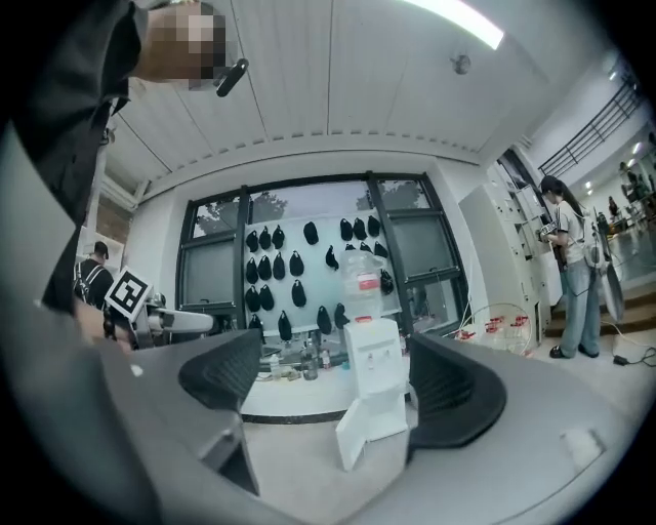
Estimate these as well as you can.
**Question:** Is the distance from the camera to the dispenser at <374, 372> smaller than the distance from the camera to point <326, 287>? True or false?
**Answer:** true

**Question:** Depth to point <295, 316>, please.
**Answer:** 1.54 meters

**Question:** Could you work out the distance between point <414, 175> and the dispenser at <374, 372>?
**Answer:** 2.58 meters

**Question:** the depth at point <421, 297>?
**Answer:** 1.71 meters

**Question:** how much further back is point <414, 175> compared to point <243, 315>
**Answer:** 0.64 meters

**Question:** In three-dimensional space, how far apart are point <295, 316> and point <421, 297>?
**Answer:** 1.49 meters

